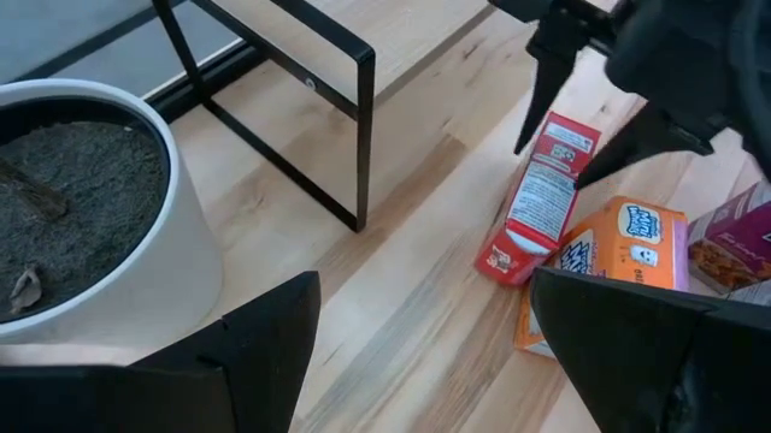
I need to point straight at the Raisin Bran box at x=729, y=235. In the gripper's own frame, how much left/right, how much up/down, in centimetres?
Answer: Right by 24.0 cm / down by 5.2 cm.
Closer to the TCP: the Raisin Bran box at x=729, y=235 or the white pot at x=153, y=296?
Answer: The white pot.
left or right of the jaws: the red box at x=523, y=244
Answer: Right.
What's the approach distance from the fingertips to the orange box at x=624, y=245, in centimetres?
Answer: 8.9 cm.
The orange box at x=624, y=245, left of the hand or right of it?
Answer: Right.
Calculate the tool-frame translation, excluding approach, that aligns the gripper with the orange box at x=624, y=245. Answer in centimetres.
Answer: Right by 11.2 cm / down by 2.6 cm.
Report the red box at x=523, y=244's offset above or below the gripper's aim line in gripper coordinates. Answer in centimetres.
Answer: Down by 4.8 cm.
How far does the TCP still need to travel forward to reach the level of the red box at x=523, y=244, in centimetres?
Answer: 14.0 cm.
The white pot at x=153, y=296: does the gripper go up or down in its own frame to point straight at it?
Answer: Down.
